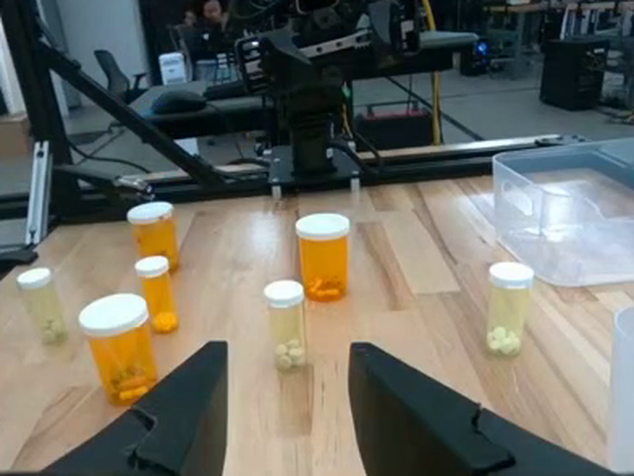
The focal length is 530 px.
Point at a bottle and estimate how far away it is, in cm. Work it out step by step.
Location: (283, 293)
Edges: (283, 280), (288, 367)
Size in pixels = √((288 - 283)² + (367 - 280)²) = 87 px
Actual size ≈ 6.3 cm
Depth = focal length · actual size / size in pixels = 530 · 6.3 / 87 = 38.4 cm
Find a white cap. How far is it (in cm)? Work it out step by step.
Location: (114, 314)
Edges: (80, 324), (146, 305)
Size in pixels = √((146 - 80)² + (324 - 305)²) = 69 px
Actual size ≈ 4.4 cm
Depth = focal length · actual size / size in pixels = 530 · 4.4 / 69 = 33.8 cm
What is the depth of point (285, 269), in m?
0.53
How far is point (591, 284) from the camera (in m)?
0.43
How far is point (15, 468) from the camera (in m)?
0.32
